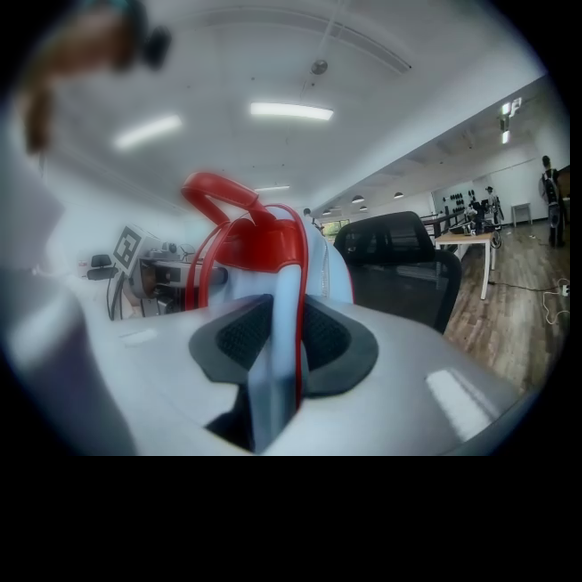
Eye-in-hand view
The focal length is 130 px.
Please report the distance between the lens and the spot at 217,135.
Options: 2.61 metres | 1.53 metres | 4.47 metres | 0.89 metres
2.61 metres
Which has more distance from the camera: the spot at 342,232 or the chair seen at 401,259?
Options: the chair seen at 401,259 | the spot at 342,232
the spot at 342,232
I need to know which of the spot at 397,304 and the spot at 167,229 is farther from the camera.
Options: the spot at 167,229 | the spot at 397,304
the spot at 167,229
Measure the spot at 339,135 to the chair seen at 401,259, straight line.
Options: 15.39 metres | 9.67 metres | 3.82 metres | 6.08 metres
3.82 metres
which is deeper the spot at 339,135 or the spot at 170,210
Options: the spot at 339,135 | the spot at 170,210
the spot at 170,210
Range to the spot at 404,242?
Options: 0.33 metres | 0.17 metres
0.33 metres
